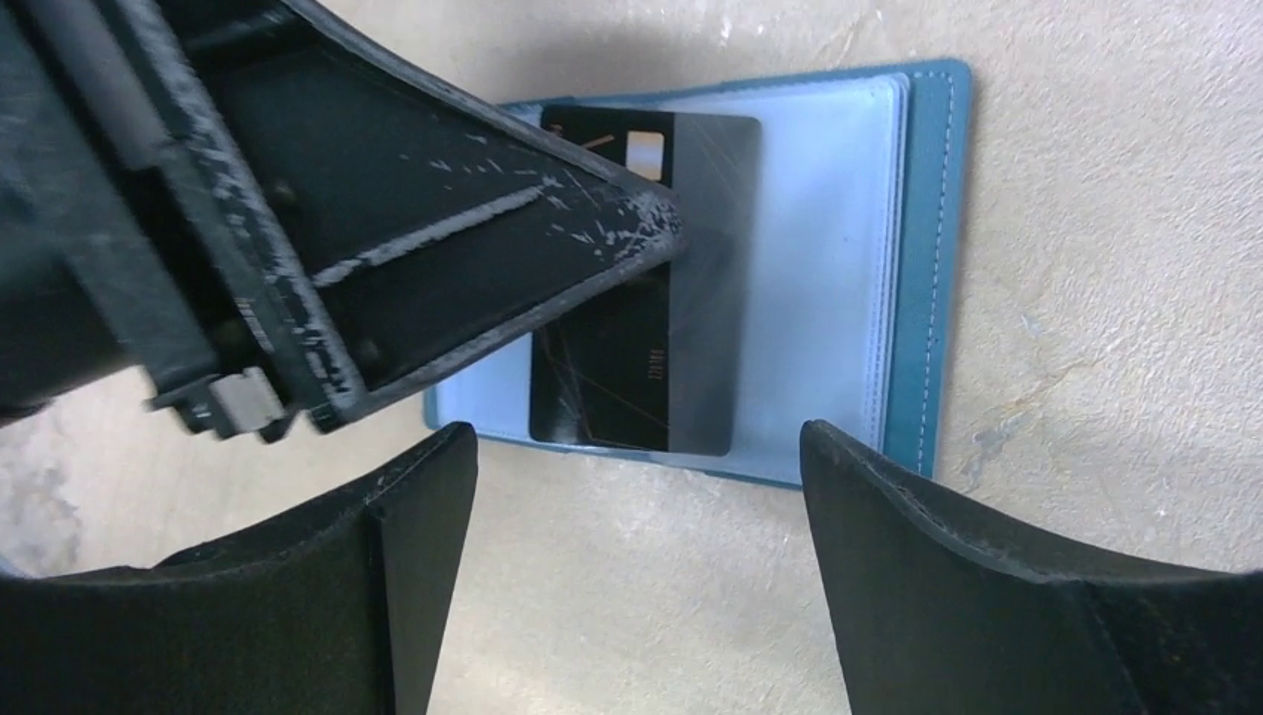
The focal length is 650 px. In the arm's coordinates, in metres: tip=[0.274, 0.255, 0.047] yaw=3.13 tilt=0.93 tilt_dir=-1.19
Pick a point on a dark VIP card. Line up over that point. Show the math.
Dark VIP card: at (602, 349)
Going straight down, the gripper lands at: (677, 421)
Gap right in the image ≈ -0.018 m
Gap up in the image ≈ 0.019 m
Image right, in the arm's axes = (cos(yaw), sin(yaw)) = (cos(3.13), sin(3.13)) = (-1.000, 0.012)
Image up, in the arm's axes = (-sin(yaw), cos(yaw)) = (-0.012, -1.000)
Move = gap right · image right + gap up · image up = -0.018 · (-1.000, 0.012) + 0.019 · (-0.012, -1.000) = (0.018, -0.019) m
New position = tip + move = (0.274, 0.255) + (0.018, -0.019) = (0.292, 0.236) m
Distance to move = √(0.018² + (-0.019)²) = 0.026 m
Already lined up (within 0.02 m)? 0.026 ≥ 0.02, so no
